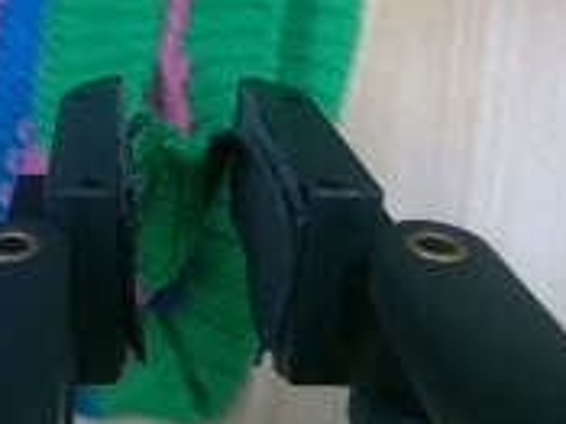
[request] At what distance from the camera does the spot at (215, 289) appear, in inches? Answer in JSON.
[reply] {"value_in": 4.3}
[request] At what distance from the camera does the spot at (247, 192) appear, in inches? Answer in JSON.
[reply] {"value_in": 3.8}
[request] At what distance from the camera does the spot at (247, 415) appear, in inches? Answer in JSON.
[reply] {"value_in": 4.7}
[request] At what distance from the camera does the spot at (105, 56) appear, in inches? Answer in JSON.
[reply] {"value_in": 4.7}
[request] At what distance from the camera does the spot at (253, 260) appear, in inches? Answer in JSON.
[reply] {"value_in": 3.7}
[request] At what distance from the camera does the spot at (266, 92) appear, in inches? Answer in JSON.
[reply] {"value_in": 3.9}
